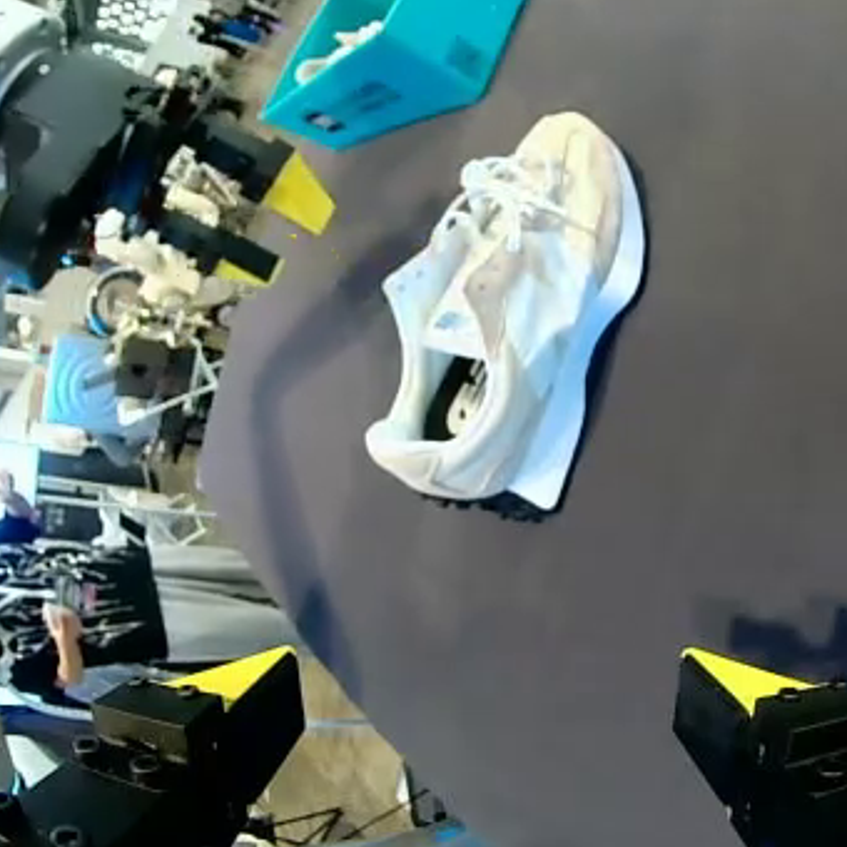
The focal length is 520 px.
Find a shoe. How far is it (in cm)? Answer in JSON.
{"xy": [524, 272], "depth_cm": 27.3}
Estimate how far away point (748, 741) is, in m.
0.072
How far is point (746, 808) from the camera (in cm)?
6.8
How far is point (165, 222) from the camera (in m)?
0.224
